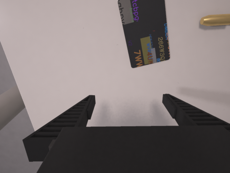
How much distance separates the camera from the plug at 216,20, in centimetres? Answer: Around 16.3 centimetres
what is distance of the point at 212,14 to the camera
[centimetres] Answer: Around 17.2 centimetres
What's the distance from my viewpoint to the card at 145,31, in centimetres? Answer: Around 18.0 centimetres
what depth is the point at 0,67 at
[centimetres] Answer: Around 97.9 centimetres
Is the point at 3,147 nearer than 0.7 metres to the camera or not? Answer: No
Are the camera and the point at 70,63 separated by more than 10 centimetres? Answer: Yes
